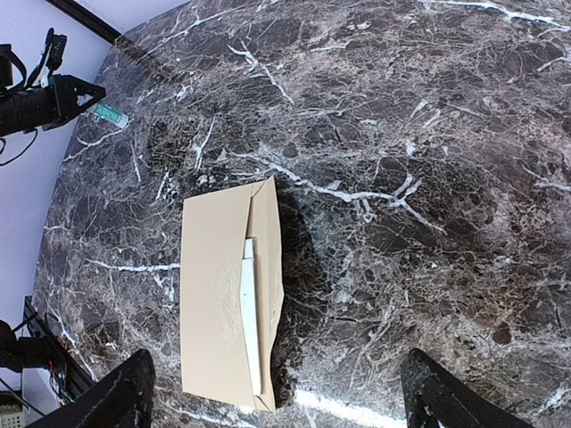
how much do we shift the wrist sideways to center the fingers on the envelope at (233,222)

Left: 4.4 centimeters

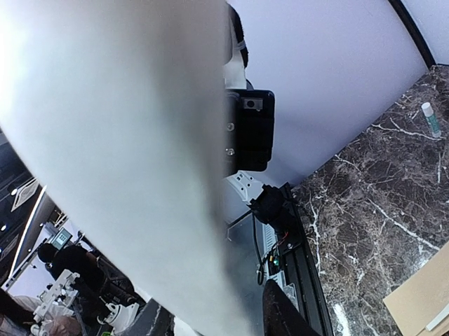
how much do we shift the wrist sideways to center the fingers on the envelope

Right: 29.0 centimeters

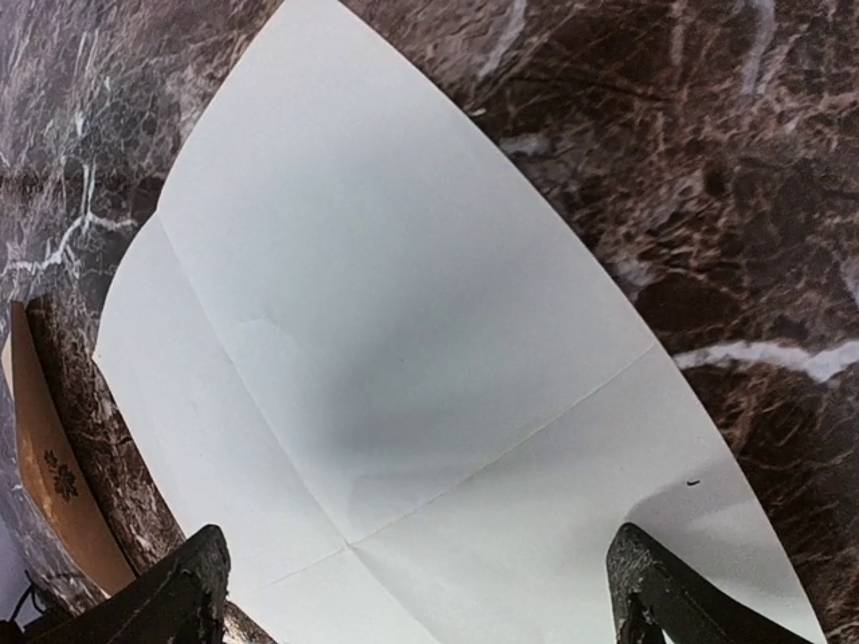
how much do we shift the wrist sideways to center the fingers on the sheet at (373,368)

Left: 1.1 centimeters

